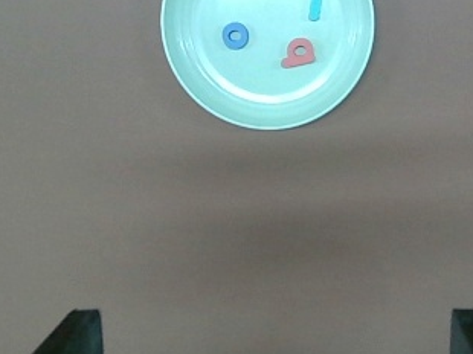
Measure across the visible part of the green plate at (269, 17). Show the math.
Real size ≈ 19.7 cm
Opposite edges: (160, 22), (373, 22)
Apparent size = 373 - 160 = 213 px
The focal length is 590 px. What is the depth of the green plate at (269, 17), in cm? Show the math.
Depth = focal length × real size / apparent size = 590 × 19.7 / 213 = 54.6 cm
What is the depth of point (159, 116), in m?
0.588
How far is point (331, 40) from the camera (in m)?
0.568
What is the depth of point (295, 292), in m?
0.614
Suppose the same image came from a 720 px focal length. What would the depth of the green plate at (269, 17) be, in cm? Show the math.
Depth = focal length × real size / apparent size = 720 × 19.7 / 213 = 66.6 cm
